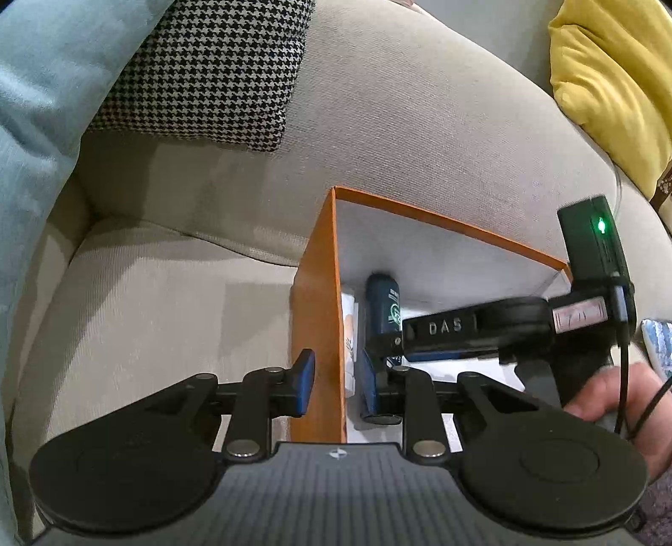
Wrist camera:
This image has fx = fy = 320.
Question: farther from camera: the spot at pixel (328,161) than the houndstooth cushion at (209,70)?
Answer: Yes.

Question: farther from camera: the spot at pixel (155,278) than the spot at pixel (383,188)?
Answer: No.

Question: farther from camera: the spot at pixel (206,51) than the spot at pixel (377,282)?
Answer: No.

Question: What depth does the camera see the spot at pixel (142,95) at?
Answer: The camera is 17.6 cm from the spot at pixel (142,95).

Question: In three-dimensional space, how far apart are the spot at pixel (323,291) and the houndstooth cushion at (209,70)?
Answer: Best guess: 17.2 cm.

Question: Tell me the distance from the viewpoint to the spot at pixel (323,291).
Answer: Close to 17.6 cm.

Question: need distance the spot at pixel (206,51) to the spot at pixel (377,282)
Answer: They're about 23.7 cm apart.

